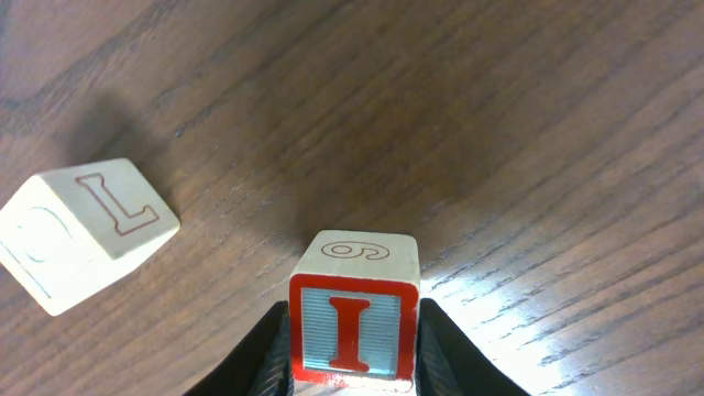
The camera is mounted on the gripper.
depth excess of the surface at 99,301 over the surface at 175,55: 3 centimeters
more remote of the surface at 352,361 and the surface at 113,171: the surface at 113,171
the surface at 196,125 vs the surface at 492,22 nearer: the surface at 492,22
